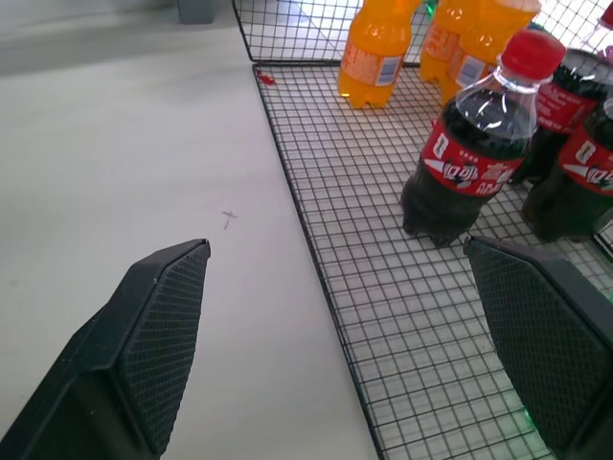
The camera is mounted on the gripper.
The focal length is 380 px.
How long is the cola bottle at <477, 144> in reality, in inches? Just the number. 5.8
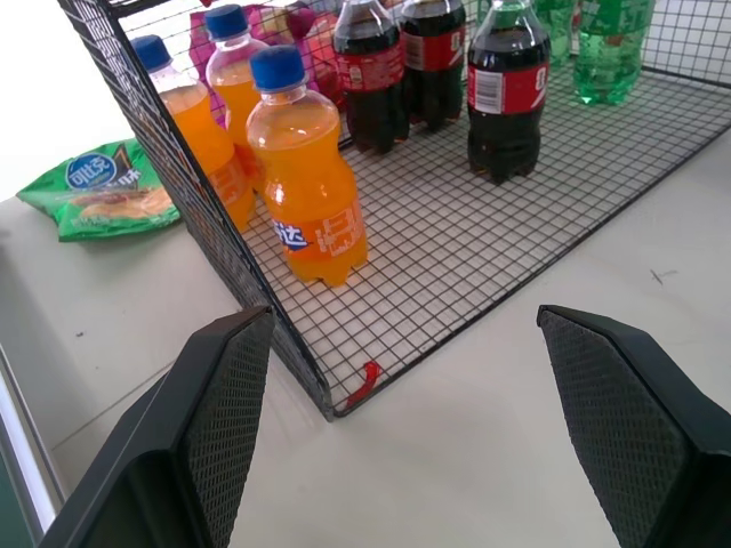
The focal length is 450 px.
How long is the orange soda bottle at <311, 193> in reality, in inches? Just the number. 6.3
